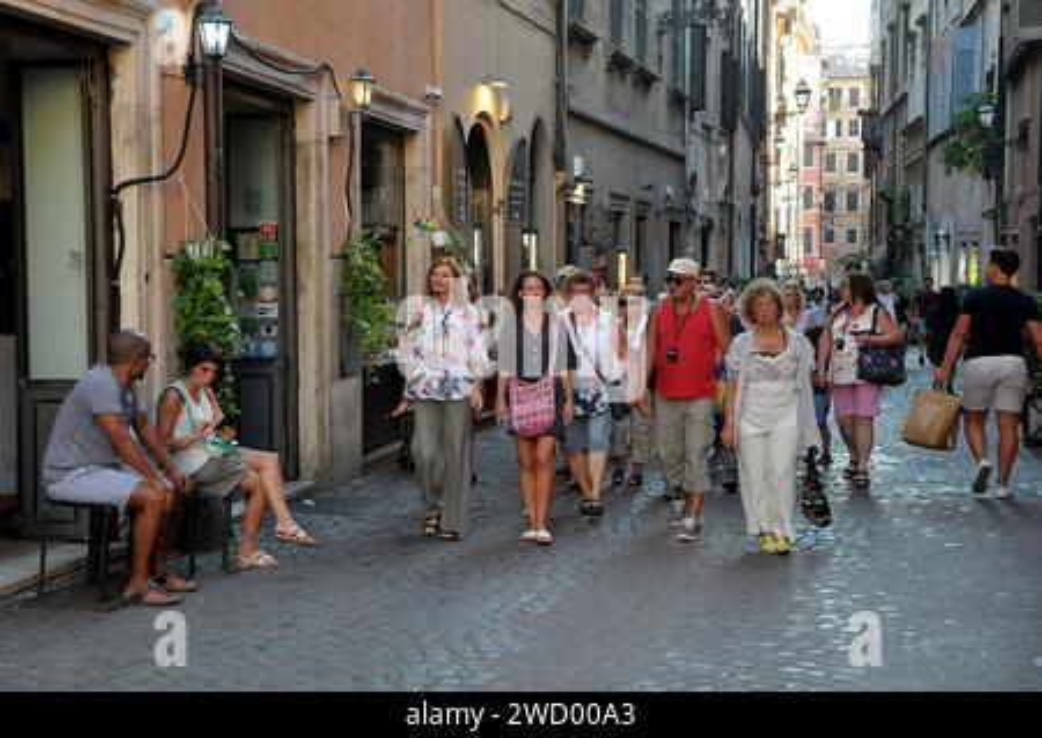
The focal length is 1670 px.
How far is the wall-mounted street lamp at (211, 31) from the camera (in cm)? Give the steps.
Edges: (213, 0), (213, 63)
True size ≈ 36.4 cm
Size in the image = 63 - 0 = 63 px
Depth = focal length × true size / size in the image = 1670 × 36.4 / 63 = 964.9 cm
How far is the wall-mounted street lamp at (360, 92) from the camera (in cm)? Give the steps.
Edges: (365, 68), (358, 110)
True size ≈ 32.2 cm
Size in the image = √((365 - 358)² + (110 - 68)²) = 43 px
Depth = focal length × true size / size in the image = 1670 × 32.2 / 43 = 1250.6 cm
